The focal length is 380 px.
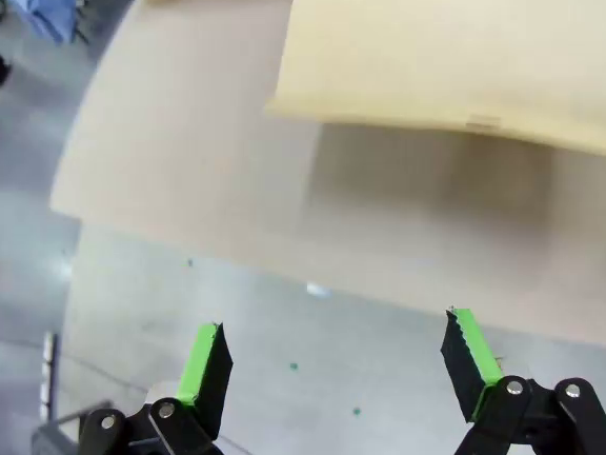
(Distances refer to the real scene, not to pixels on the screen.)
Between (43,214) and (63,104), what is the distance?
0.613 metres

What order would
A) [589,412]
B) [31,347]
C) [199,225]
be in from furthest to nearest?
[31,347], [199,225], [589,412]

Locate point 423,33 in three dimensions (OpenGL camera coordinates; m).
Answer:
(0.061, 0.100, -0.172)

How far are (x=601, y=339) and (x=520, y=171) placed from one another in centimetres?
13.1

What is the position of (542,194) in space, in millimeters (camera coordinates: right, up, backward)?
(162, 23, -223)

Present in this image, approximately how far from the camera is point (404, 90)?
0.550ft

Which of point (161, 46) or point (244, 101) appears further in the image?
point (161, 46)

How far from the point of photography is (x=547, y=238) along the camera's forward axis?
0.217m

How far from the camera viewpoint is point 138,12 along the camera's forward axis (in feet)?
1.342

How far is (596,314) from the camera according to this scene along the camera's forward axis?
19.6 cm

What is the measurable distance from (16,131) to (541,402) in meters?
2.678

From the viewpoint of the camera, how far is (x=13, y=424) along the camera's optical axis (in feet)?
5.021

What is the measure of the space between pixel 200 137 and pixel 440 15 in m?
0.229

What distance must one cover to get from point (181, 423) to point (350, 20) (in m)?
0.203

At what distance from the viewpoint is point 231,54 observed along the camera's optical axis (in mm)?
336

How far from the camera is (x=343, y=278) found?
0.857 feet

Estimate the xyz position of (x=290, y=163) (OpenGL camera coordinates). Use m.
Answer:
(-0.009, 0.049, -0.292)

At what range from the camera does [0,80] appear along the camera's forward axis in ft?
6.881

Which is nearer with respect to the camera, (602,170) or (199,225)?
(602,170)

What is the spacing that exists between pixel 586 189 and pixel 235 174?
0.269 meters

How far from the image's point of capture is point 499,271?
226mm

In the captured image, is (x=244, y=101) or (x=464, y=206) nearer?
(x=464, y=206)

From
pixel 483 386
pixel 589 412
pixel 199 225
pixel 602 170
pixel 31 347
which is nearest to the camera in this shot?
pixel 589 412
